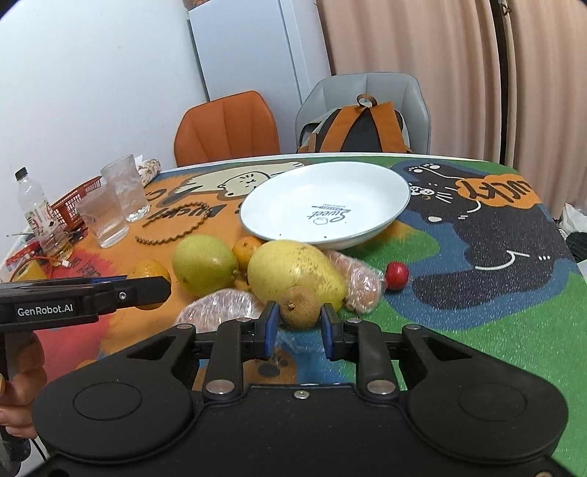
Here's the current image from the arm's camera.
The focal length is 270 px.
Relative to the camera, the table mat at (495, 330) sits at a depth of 17.2 centimeters.
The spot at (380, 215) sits 31.8 centimeters from the camera.
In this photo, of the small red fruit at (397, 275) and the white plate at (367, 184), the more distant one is the white plate.
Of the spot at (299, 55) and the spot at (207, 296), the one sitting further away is the spot at (299, 55).
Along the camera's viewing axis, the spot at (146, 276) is 17.6 centimeters out.
